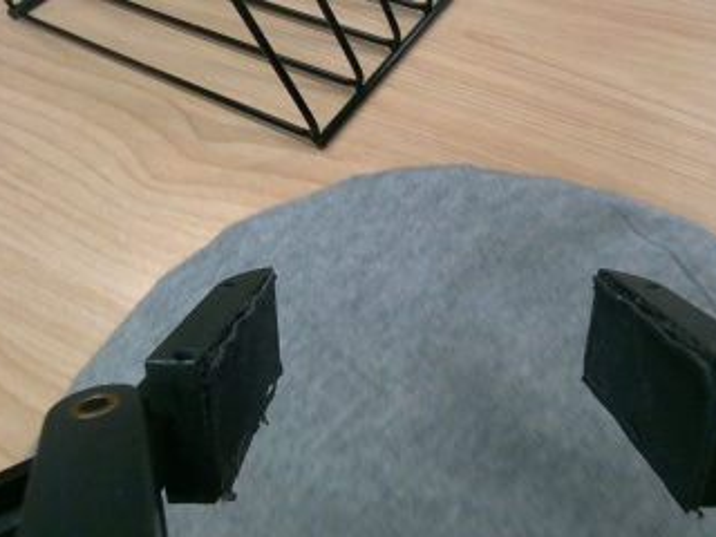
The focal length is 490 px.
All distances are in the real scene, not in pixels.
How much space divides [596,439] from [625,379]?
0.05 metres

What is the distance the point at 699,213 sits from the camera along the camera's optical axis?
162mm

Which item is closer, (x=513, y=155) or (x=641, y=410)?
(x=641, y=410)

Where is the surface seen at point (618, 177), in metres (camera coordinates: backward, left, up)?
(-0.173, -0.096, 0.034)

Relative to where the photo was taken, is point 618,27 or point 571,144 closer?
point 571,144

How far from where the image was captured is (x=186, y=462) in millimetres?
68

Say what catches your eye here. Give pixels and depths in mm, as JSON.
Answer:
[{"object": "grey felt hat", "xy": [444, 303], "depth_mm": 150}]

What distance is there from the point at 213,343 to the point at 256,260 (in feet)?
0.31

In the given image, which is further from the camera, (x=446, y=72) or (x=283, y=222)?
(x=446, y=72)

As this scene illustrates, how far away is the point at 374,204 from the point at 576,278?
7.0 centimetres

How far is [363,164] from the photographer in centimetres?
18.7

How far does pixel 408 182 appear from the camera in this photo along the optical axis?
6.67 inches

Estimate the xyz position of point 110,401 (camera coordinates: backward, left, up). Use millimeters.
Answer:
(-66, 32, -18)

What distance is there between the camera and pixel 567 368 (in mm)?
137

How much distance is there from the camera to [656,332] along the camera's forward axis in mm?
74

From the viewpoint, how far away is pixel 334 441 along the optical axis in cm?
13.4

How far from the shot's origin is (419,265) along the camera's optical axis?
0.16 m

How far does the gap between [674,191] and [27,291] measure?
22.8cm
